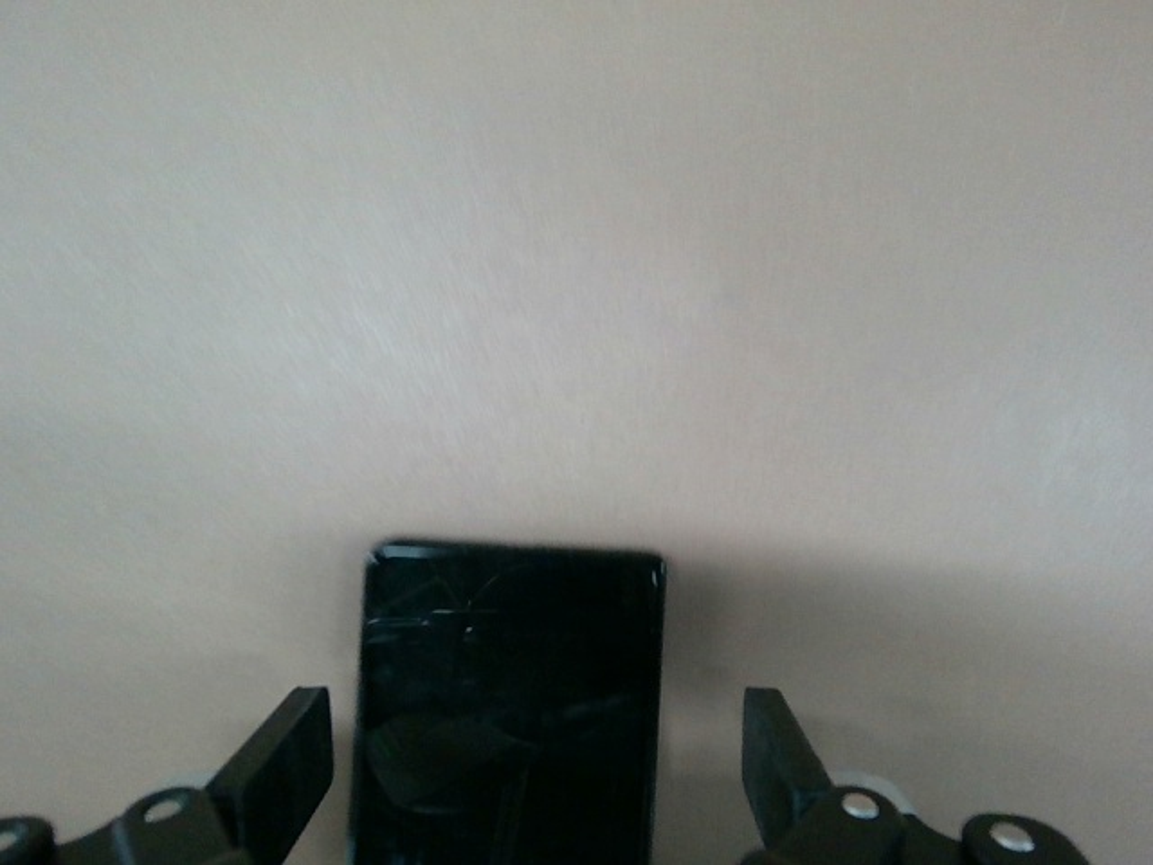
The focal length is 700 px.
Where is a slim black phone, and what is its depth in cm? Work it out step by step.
Position in the image: (510, 658)
Edges: (358, 701), (657, 717)
Span in the image = sqrt((657 - 358)^2 + (717 - 701)^2) = 299 px
Real span: about 6.7 cm
Depth = focal length * real span / span in the image = 700 * 6.7 / 299 = 15.7 cm
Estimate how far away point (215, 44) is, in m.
0.17
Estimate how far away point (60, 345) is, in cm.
16.5
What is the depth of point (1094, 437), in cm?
17.4
